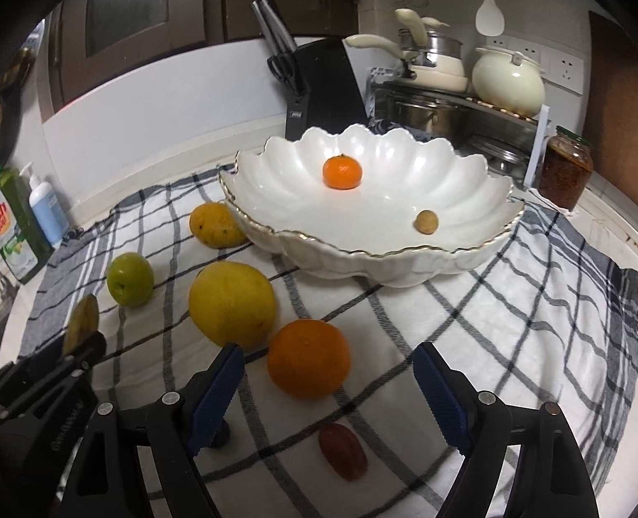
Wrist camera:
Has the bowl @ (470, 256) got more than 3.2 inches of space between it and the camera? Answer yes or no.
yes
Give me the depth of pixel (370, 267). (in inches)
5.5
what is distance between the bowl @ (470, 256) and pixel (450, 175)
(in inches)
7.5
Okay, how far behind pixel (265, 422) does pixel (187, 230) sit, in inches?
6.1
